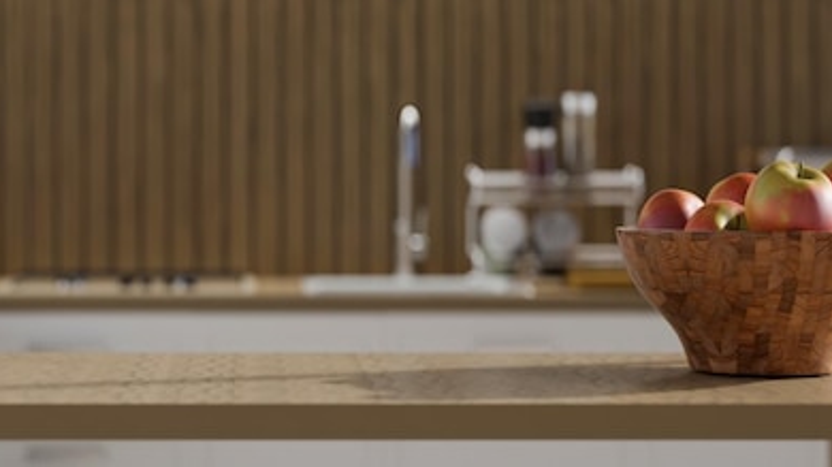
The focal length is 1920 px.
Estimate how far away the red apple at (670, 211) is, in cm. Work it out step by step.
Opposite edges: (641, 206), (702, 206)
Real size ~ 6.3 cm
Size in pixels = 702 - 641 = 61 px
Distance = focal length * real size / size in pixels = 1920 * 6.3 / 61 = 198.3 cm
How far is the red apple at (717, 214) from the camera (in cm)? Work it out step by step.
Opposite edges: (686, 222), (743, 222)
Real size ~ 5.7 cm
Size in pixels = 743 - 686 = 57 px
Distance = focal length * real size / size in pixels = 1920 * 5.7 / 57 = 192.0 cm
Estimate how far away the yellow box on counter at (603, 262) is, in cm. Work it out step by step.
Opposite edges: (566, 277), (630, 277)
Real size ~ 13.3 cm
Size in pixels = 630 - 566 = 64 px
Distance = focal length * real size / size in pixels = 1920 * 13.3 / 64 = 399.0 cm
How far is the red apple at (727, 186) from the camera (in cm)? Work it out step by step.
Opposite edges: (705, 201), (756, 173)
Real size ~ 6.3 cm
Size in pixels = sqrt((756 - 705)**2 + (201 - 173)**2) = 58 px
Distance = focal length * real size / size in pixels = 1920 * 6.3 / 58 = 208.6 cm
